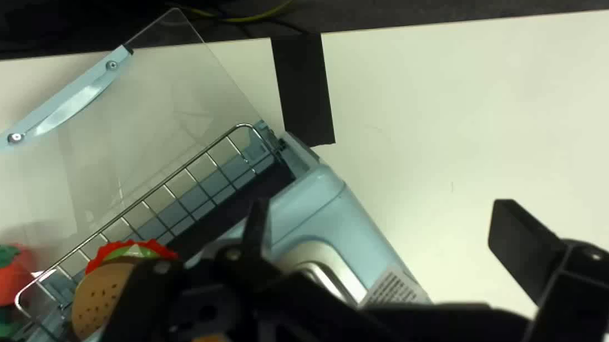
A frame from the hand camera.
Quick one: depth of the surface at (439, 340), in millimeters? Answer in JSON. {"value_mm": 87}
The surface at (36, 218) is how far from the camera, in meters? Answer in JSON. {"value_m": 0.39}
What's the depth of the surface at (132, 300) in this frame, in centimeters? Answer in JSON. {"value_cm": 10}
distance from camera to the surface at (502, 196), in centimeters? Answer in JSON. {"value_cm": 48}
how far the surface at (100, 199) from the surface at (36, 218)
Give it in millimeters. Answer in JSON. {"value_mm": 61}
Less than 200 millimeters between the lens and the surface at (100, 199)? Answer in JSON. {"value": false}
